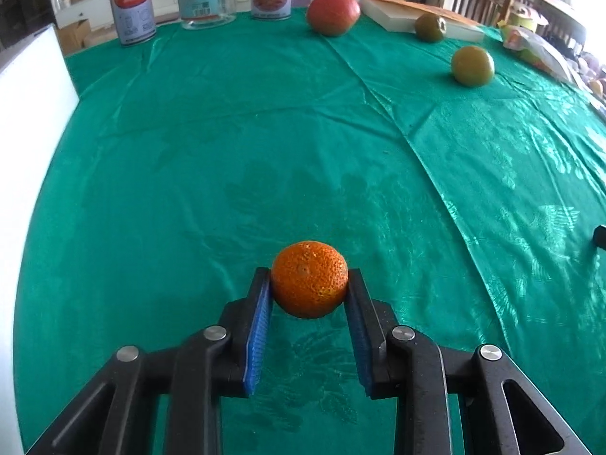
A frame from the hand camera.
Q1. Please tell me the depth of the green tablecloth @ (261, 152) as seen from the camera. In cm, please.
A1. Around 19.8 centimetres.

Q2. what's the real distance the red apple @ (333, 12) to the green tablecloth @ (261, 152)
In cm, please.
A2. Just about 22.9 centimetres.

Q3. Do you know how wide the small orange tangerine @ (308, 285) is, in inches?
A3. It measures about 1.2 inches.

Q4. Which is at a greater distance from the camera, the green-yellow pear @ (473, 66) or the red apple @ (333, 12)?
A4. The more distant is the red apple.

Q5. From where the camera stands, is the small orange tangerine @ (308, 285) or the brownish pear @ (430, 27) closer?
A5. Pretty sure it's the small orange tangerine.

